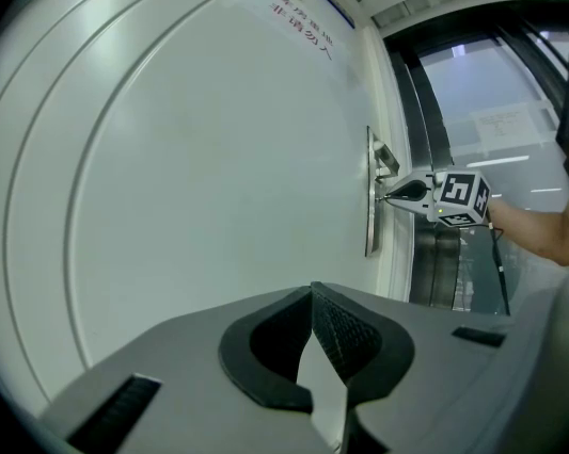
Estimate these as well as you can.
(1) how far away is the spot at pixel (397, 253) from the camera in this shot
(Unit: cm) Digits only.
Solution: 36.5
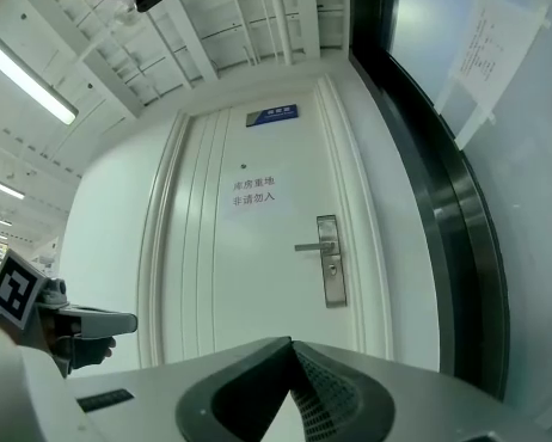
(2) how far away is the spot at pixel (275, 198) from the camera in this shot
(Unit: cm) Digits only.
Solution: 76.4
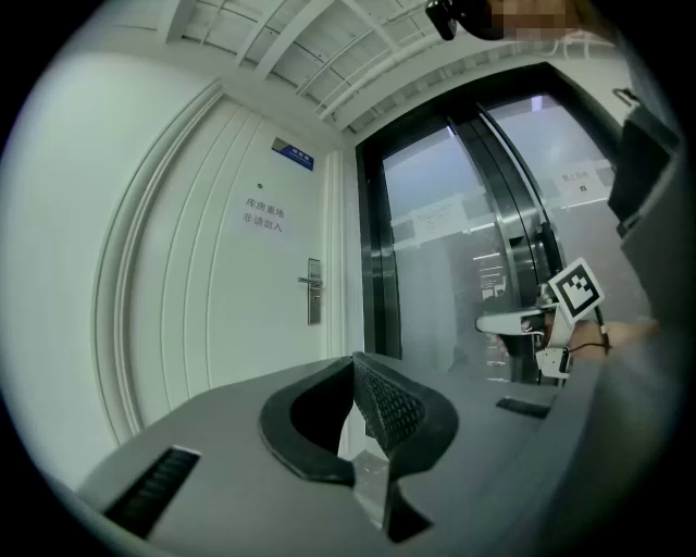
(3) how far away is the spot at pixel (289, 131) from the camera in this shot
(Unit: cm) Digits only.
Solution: 83.1
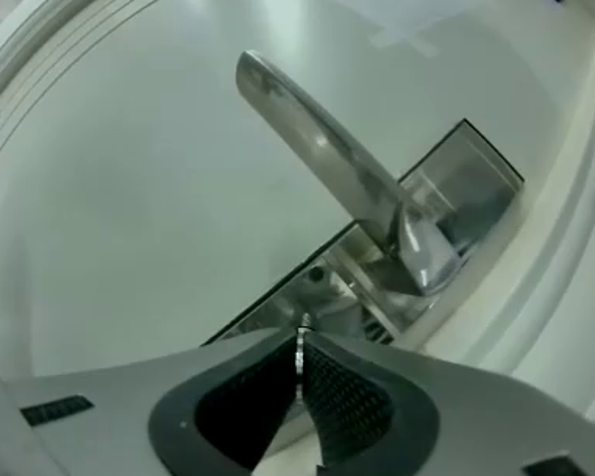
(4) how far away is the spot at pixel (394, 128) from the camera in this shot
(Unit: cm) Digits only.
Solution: 15.6
